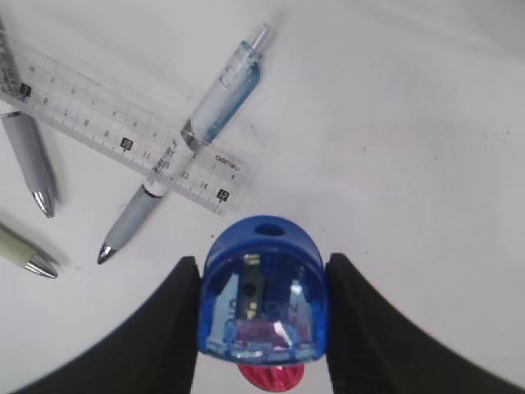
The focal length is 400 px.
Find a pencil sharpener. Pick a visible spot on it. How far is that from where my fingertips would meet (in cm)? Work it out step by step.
Where the fingertips would meet: at (260, 265), depth ≈ 12.1 cm
Pencil sharpener: at (263, 312), depth ≈ 10.7 cm
Forward = object depth − fingertip depth = 10.7 − 12.1 = -1.4 cm
Right of the fingertips ≈ 0.1 cm
Down from the fingertips ≈ 0.9 cm
Total distance = √(forward² + right² + down²) = √((-1.4)² + 0.1² + 0.9²) = 1.7 cm
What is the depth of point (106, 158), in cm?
20.4
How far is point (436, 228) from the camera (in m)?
0.20
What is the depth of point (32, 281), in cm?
23.7
